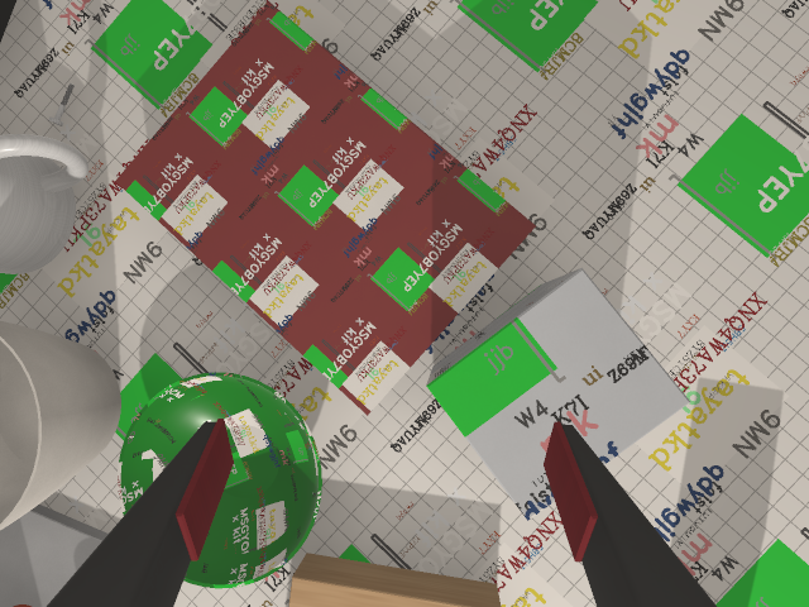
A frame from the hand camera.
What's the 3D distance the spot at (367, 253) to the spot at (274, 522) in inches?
6.1 inches

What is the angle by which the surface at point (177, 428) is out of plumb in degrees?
49 deg

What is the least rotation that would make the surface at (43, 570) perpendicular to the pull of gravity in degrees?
0 deg

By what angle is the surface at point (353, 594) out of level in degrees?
1 deg

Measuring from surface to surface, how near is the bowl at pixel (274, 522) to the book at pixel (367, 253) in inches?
0.9 inches

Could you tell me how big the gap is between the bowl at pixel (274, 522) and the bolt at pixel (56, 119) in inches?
7.1 inches

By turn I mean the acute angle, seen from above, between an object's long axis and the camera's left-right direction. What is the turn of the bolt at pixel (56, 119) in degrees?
66 deg

